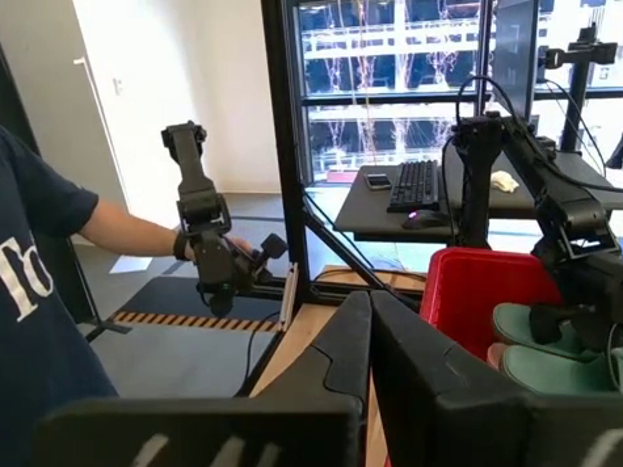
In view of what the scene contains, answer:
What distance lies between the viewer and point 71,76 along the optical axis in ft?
9.980

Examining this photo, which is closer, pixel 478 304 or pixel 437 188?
pixel 478 304

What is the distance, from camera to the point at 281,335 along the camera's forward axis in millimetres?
937

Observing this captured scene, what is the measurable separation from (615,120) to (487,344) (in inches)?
143.89

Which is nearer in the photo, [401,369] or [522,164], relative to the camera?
[401,369]

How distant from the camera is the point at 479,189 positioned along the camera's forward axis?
2.541 feet

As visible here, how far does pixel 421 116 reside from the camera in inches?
146.53

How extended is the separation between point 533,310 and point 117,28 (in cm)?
344.6

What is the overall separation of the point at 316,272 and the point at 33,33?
10.130ft

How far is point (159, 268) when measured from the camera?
3.378m

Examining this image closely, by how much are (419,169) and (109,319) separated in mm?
2236

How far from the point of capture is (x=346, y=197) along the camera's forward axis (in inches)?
56.74

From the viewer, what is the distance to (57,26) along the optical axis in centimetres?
292.0

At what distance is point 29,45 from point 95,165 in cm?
89.1

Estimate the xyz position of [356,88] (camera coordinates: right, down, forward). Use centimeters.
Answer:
(41.0, -131.2, 383.2)

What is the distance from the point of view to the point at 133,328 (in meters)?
2.670

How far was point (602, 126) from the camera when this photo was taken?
3466 millimetres

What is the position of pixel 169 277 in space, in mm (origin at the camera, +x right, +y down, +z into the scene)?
(-1050, 328, 3220)

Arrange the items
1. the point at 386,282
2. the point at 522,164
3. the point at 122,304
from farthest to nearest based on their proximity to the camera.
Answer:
1. the point at 122,304
2. the point at 386,282
3. the point at 522,164

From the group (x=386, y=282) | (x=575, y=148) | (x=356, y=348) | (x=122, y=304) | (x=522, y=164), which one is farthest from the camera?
(x=122, y=304)

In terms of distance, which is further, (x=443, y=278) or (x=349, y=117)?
(x=349, y=117)

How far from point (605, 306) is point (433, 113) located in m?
3.408

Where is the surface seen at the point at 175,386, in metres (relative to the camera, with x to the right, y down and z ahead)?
(-0.687, 0.774, 2.174)
